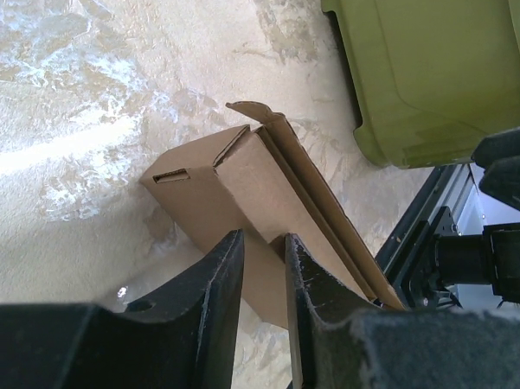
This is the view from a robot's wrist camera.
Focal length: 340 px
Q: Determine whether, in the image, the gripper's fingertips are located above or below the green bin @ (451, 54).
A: below
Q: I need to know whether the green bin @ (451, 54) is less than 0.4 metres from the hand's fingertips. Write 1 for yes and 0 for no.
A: 1
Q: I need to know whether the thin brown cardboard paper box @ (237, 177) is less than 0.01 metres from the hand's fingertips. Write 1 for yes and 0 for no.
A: 0
